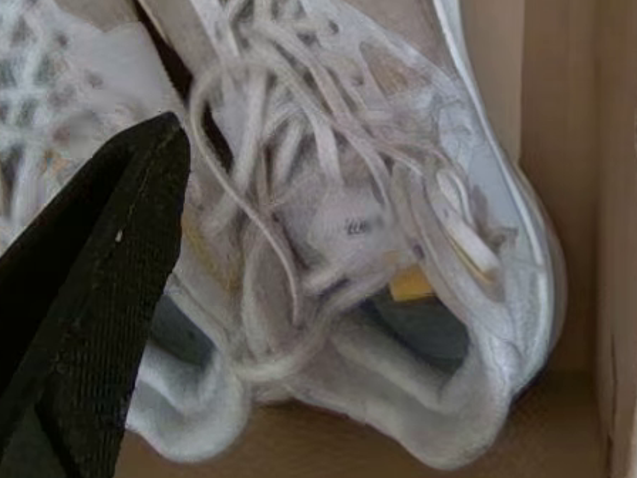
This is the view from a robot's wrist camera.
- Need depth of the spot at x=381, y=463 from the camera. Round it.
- 34 cm
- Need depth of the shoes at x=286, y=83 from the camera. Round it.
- 32 cm
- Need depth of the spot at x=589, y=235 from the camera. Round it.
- 39 cm
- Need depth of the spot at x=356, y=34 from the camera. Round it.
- 33 cm
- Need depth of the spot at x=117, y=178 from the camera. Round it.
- 11 cm
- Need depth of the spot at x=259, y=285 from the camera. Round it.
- 30 cm
